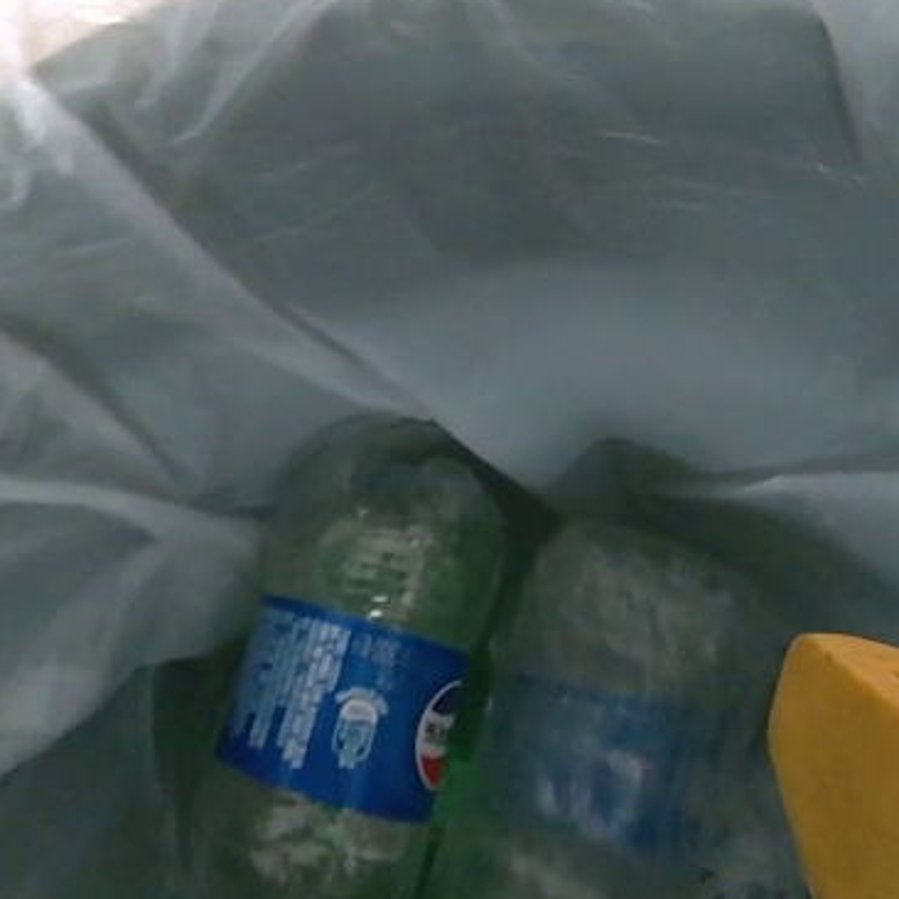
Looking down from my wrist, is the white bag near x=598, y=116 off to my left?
No
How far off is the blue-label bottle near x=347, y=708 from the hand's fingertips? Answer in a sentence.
The blue-label bottle near x=347, y=708 is located 15.5cm from the end effector's fingertips.
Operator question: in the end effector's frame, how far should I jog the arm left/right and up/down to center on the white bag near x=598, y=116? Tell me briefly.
Shift 3.7cm to the right and 3.6cm up.
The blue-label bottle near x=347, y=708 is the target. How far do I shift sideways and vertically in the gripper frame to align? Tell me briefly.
You'd move 0.1cm to the left and 11.7cm down.
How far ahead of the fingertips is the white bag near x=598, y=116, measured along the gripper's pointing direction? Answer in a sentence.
To be level with the white bag near x=598, y=116, the gripper must still advance 7.7cm.
